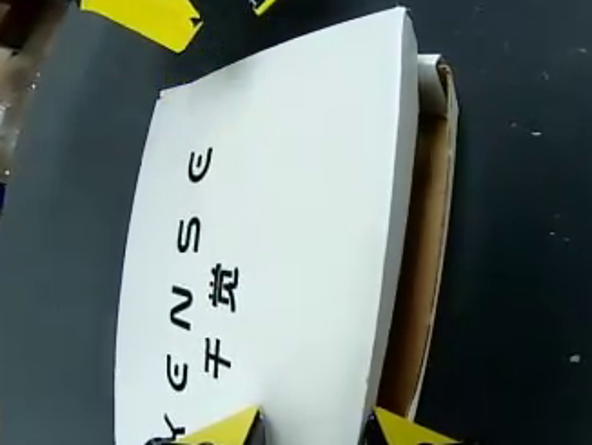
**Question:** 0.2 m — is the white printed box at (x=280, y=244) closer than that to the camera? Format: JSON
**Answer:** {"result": true}

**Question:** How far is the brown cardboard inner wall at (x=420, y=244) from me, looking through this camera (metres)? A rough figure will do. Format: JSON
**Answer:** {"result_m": 0.12}

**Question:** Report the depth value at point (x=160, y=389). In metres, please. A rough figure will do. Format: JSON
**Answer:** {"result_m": 0.14}

